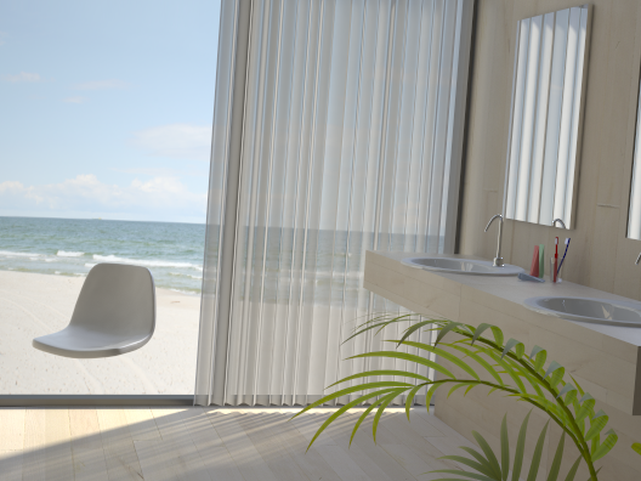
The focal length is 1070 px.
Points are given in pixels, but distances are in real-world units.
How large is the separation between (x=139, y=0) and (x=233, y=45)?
10.4 meters

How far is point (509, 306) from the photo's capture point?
133 inches

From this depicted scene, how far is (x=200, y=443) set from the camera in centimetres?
440

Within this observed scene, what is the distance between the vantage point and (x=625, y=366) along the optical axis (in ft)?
8.80

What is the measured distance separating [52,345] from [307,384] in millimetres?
1252

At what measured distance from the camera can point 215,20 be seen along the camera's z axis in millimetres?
14900

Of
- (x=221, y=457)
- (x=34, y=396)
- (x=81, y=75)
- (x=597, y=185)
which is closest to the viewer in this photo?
(x=597, y=185)

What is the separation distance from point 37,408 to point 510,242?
2.19 meters

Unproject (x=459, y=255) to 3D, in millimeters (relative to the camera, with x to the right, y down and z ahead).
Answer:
(651, 71, 4992)

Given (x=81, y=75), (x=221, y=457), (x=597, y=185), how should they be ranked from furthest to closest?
(x=81, y=75) → (x=221, y=457) → (x=597, y=185)

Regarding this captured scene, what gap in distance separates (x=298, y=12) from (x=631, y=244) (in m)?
2.00

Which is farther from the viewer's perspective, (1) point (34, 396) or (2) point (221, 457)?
(1) point (34, 396)

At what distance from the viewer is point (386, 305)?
5126mm

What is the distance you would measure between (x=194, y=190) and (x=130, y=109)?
4.54 ft

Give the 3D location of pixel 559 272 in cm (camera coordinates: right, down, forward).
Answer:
(90, 12, 401)

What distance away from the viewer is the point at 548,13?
4358 mm

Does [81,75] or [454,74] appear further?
[81,75]

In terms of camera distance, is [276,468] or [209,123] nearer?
[276,468]

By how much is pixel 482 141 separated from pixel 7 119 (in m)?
10.8

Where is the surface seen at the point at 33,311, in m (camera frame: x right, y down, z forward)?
(-3.83, 0.95, 14.88)

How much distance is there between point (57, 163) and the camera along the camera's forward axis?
1477 cm

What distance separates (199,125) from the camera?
15006mm

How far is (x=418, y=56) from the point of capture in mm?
4988
